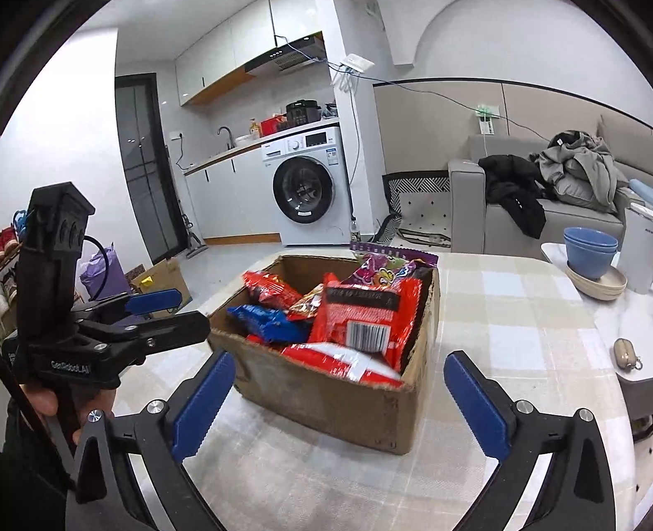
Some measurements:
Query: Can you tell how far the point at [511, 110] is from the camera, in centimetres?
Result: 144.9 centimetres
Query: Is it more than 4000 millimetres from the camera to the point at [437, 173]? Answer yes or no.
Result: no
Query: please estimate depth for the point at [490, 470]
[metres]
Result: 0.135 metres
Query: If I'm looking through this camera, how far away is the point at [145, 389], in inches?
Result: 12.0 inches
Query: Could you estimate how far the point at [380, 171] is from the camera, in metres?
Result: 2.137 metres
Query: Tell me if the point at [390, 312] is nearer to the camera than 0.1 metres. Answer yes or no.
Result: no
